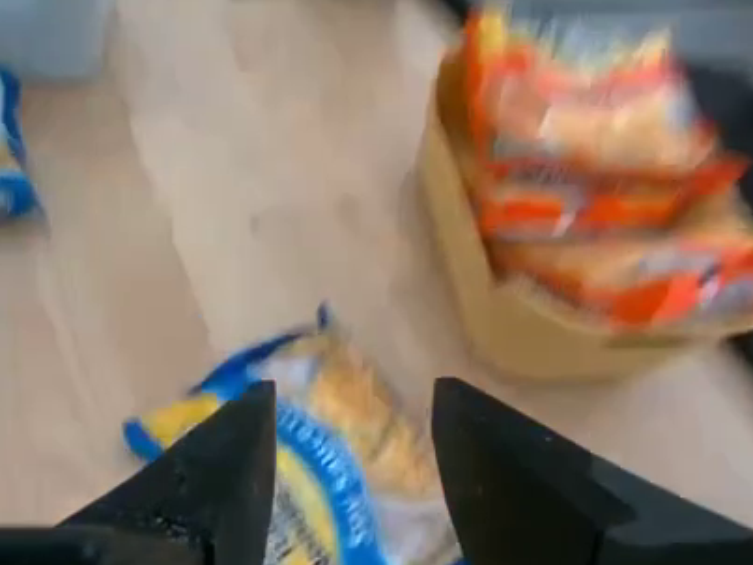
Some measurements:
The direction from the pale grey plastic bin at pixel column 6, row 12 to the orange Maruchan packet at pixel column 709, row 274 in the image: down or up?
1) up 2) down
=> 2
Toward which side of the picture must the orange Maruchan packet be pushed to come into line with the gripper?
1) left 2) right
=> 1
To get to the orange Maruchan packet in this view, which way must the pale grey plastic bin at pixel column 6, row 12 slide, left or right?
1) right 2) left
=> 1
